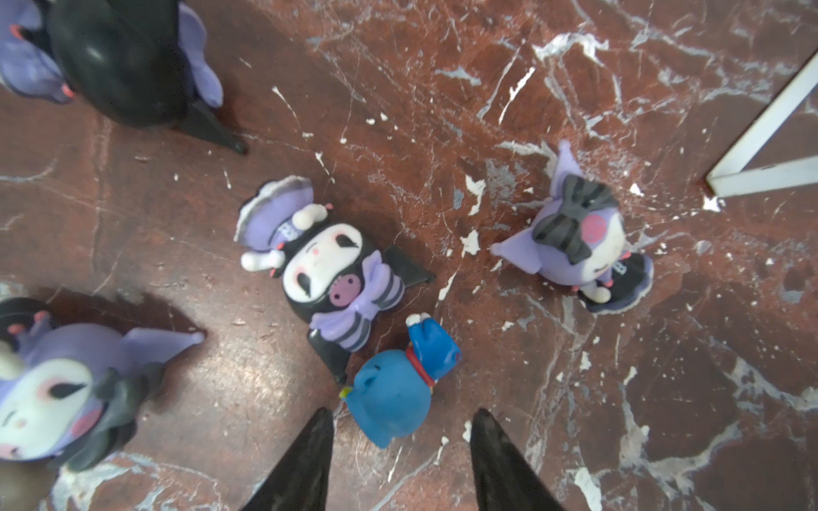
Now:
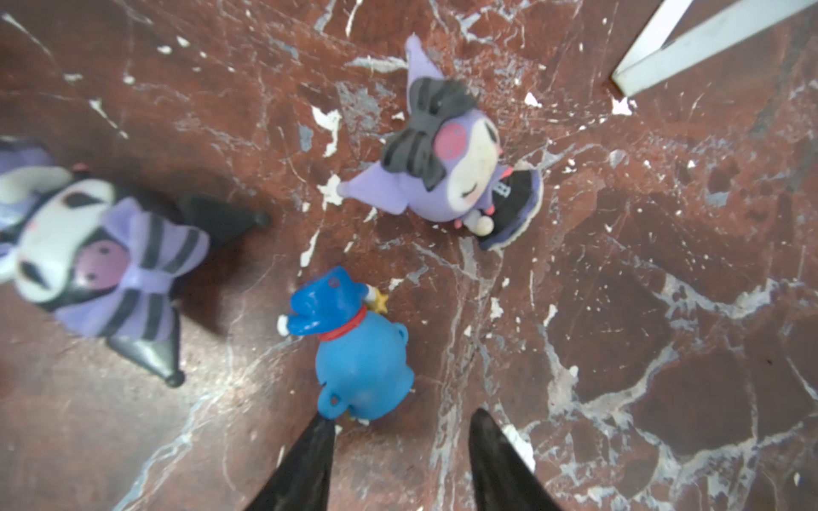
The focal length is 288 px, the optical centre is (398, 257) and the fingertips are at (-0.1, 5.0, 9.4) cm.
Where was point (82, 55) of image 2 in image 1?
[316, 120]
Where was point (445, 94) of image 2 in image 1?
[598, 195]
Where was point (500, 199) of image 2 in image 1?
[617, 275]
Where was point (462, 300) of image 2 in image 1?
[558, 349]
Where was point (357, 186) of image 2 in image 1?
[505, 248]
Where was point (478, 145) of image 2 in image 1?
[613, 234]
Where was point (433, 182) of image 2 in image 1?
[578, 259]
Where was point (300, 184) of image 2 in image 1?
[448, 234]
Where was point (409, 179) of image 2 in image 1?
[553, 251]
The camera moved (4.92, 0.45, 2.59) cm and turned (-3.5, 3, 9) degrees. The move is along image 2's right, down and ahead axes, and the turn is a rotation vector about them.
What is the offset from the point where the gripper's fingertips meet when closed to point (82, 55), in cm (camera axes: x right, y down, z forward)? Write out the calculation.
Same point in image 1: (316, 120)
Lens distortion: small
Without the rotation = (316, 120) rotated by (3.5, -3, -9) degrees = (274, 112)
Parallax in x = 274 - 82 = 192 px
Pixels from centre = 274 - 398 = -124 px
Depth = (focal length · move right - pixels from centre · move ahead) / parallax = (288 · 4.92 - (-124) · 2.59) / 192 = (1416.96 - (-321.16)) / 192 = 1738.12 / 192 = 9.1 cm
Right of the camera ≈ -9.9 cm
Down from the camera ≈ -6.0 cm
From the fingertips = (right, down, depth) - fingertips = (-9.9, -6.0, 9.1) - (-0.1, 5.0, 9.4) = (-9.8, -11.0, -0.3) cm
Between the fingers? no
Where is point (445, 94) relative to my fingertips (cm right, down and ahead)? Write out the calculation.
Same point in image 1: (598, 195)
Lens distortion: small
Without the rotation = (598, 195) rotated by (3.5, -3, -9) degrees = (567, 150)
Parallax in x = 567 - 445 = 122 px
Pixels from centre = 567 - 398 = 169 px
Depth = (focal length · move right - pixels from centre · move ahead) / parallax = (288 · 4.92 - 169 · 2.59) / 122 = (1416.96 - 437.71) / 122 = 979.25 / 122 = 8.0 cm
Right of the camera ≈ 1.3 cm
Down from the camera ≈ -4.3 cm
From the fingertips = (right, down, depth) - fingertips = (1.3, -4.3, 8.0) - (-0.1, 5.0, 9.4) = (1.4, -9.3, -1.4) cm
Between the fingers? no
